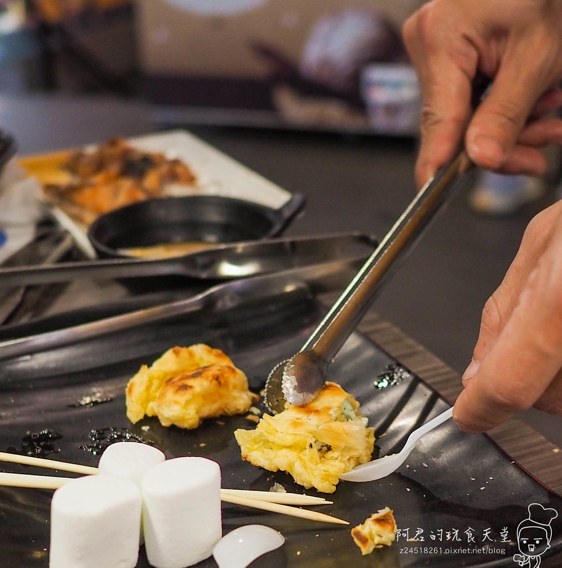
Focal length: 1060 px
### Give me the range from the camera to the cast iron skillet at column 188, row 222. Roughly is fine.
60 cm

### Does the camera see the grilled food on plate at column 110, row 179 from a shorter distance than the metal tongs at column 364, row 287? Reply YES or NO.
NO

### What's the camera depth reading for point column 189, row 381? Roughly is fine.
43 cm

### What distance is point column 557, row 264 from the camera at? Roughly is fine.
33 cm

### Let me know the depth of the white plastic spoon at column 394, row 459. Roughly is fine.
39 cm

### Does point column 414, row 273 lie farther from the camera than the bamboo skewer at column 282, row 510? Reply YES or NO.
YES

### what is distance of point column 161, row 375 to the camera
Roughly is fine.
44 cm

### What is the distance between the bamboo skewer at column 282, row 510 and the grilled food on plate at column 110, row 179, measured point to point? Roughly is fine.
38 cm

